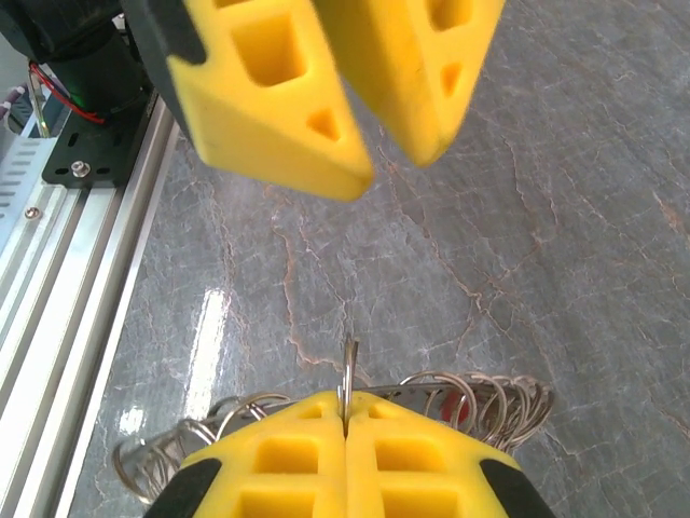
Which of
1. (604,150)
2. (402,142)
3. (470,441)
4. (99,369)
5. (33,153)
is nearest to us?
(470,441)

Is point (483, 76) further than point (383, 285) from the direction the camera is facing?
Yes

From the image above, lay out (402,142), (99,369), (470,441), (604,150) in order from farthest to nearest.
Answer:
(604,150) → (99,369) → (402,142) → (470,441)

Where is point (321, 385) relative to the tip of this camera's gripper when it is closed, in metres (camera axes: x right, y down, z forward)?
(-0.017, 0.045, 0.168)

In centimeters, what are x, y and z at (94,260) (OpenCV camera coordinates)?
(-19.1, 0.4, 31.3)

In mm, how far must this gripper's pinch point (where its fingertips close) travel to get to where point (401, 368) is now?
177

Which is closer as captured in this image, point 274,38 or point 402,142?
point 274,38

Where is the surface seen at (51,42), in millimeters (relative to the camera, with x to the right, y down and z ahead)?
(-204, -146, 286)

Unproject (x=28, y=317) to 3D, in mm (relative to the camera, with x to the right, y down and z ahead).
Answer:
(-225, 44, 292)

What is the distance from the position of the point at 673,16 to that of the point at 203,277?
513 mm

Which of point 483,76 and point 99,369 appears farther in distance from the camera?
point 483,76

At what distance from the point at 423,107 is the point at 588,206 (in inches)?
11.08

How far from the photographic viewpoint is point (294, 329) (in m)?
0.28

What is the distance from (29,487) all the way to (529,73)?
1.598 ft

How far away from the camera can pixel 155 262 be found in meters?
0.31

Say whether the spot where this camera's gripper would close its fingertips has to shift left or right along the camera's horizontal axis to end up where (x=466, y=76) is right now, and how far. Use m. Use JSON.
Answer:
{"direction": "right", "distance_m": 0.024}

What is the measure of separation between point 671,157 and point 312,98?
376mm

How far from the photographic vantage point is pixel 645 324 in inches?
10.64

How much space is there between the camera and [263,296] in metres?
0.29

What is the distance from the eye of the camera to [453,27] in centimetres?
8.8

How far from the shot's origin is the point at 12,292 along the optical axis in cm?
30.1

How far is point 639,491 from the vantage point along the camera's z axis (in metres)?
0.23

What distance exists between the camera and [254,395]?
0.18 meters

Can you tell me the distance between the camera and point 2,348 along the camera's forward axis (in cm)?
28.2

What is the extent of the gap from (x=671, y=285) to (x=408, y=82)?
11.34 inches

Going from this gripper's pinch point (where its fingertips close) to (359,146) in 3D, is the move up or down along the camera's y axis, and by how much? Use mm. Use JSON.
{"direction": "up", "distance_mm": 55}

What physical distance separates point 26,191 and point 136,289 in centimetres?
14.8
